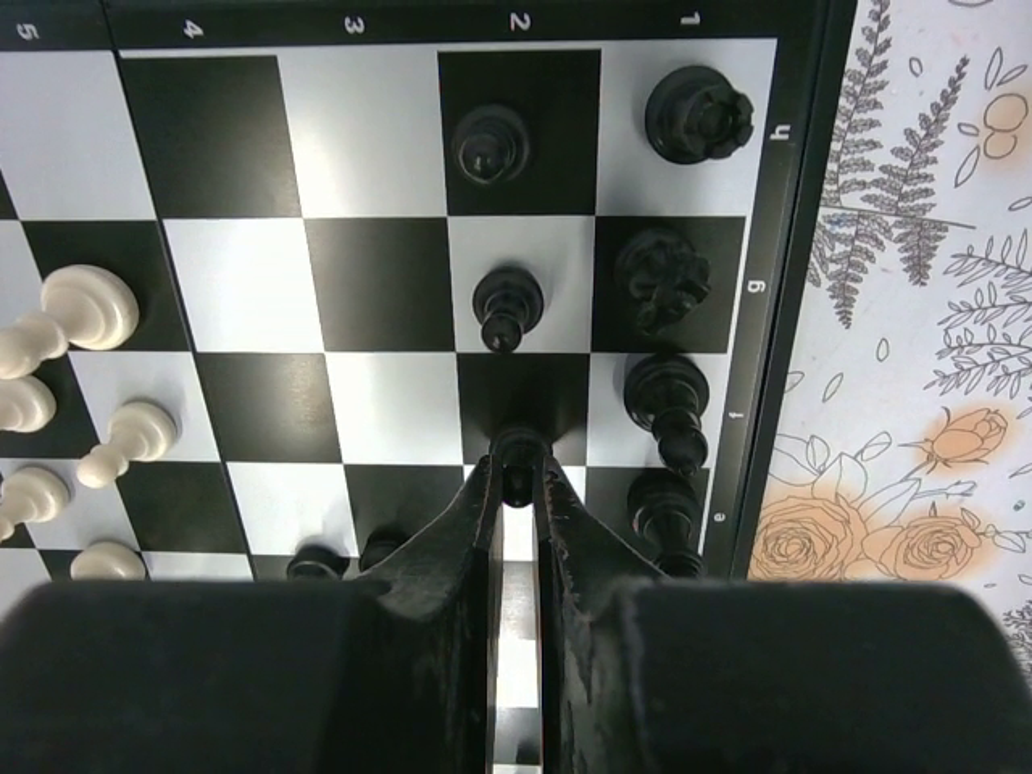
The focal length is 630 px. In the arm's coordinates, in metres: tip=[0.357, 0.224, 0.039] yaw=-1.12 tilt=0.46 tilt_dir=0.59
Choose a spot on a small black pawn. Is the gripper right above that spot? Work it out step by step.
Small black pawn: pixel (507, 297)
Spot straight below the gripper: (514, 476)
Gap right in the picture: about -0.001 m
Gap up in the picture: about 0.043 m
Picture right, in the arm's axes = (cos(yaw), sin(yaw)) = (cos(-1.12), sin(-1.12)) = (0.436, -0.900)
Picture up, in the arm's axes = (-sin(yaw), cos(yaw)) = (0.900, 0.436)
Move = gap right * picture right + gap up * picture up = -0.001 * (0.436, -0.900) + 0.043 * (0.900, 0.436) = (0.038, 0.020) m
Target = tip + move = (0.357, 0.224) + (0.038, 0.020) = (0.395, 0.244) m
Length of the move = sqrt(0.038^2 + 0.020^2) = 0.043 m
Lined up (within 0.02 m)? 0.043 >= 0.02, so no
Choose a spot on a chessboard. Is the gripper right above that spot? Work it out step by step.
Chessboard: pixel (242, 157)
Spot straight below the gripper: (514, 476)
Gap right in the picture: about -0.057 m
Gap up in the picture: about 0.070 m
Picture right, in the arm's axes = (cos(yaw), sin(yaw)) = (cos(-1.12), sin(-1.12)) = (0.436, -0.900)
Picture up, in the arm's axes = (-sin(yaw), cos(yaw)) = (0.900, 0.436)
Move = gap right * picture right + gap up * picture up = -0.057 * (0.436, -0.900) + 0.070 * (0.900, 0.436) = (0.038, 0.082) m
Target = tip + move = (0.357, 0.224) + (0.038, 0.082) = (0.395, 0.306) m
Length of the move = sqrt(0.038^2 + 0.082^2) = 0.090 m
Lined up (within 0.02 m)? 0.090 >= 0.02, so no
